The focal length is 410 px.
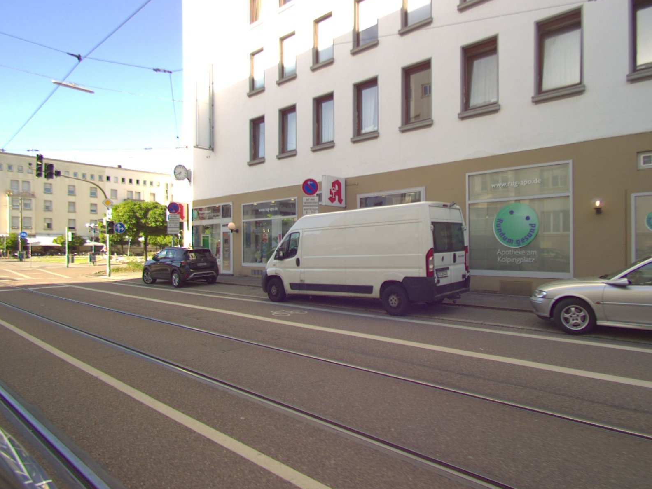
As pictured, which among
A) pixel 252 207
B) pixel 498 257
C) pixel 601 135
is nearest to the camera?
pixel 601 135

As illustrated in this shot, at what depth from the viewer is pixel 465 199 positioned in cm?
1222

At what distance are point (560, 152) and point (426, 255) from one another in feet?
16.4

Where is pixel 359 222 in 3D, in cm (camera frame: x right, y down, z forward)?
(80, -52, 984)

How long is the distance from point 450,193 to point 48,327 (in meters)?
10.7

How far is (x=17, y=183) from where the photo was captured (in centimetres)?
7674

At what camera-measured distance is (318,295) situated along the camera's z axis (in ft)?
35.2

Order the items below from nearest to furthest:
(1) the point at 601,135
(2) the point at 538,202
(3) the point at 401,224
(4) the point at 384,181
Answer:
(3) the point at 401,224
(1) the point at 601,135
(2) the point at 538,202
(4) the point at 384,181

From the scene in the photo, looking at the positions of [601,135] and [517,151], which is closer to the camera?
[601,135]

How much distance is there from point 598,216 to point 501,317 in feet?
12.3

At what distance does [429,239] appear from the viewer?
338 inches

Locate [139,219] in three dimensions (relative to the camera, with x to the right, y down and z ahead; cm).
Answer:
(-1341, -177, 2991)

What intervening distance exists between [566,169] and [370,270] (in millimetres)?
5784

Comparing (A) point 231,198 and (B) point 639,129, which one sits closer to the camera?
(B) point 639,129

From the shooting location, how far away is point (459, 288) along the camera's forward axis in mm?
9498

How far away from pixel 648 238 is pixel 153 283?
17.6 m

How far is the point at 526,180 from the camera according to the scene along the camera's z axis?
36.5 ft

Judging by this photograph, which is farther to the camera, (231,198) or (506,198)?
(231,198)

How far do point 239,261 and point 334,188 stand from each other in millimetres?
7305

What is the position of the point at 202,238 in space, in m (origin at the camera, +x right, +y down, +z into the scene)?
(-6.96, -0.34, 23.30)

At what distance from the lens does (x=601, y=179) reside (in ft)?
32.3

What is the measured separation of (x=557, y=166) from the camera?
34.7 ft

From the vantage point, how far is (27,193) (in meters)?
77.7
